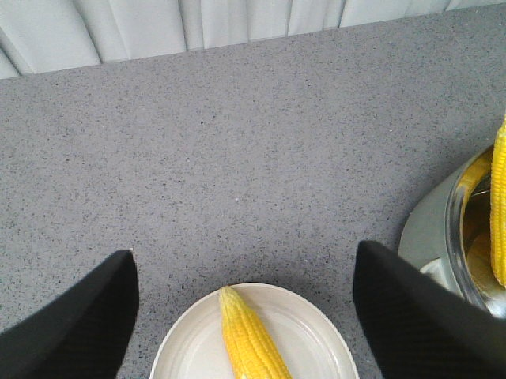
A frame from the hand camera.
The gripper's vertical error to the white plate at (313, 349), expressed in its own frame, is 23.9 cm down.
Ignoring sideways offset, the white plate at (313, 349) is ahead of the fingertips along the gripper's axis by 20.0 cm.
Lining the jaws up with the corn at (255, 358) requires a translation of 1.4 cm right and 21.7 cm down.
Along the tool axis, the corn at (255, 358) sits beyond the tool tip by 16.9 cm.
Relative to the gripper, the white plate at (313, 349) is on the right.
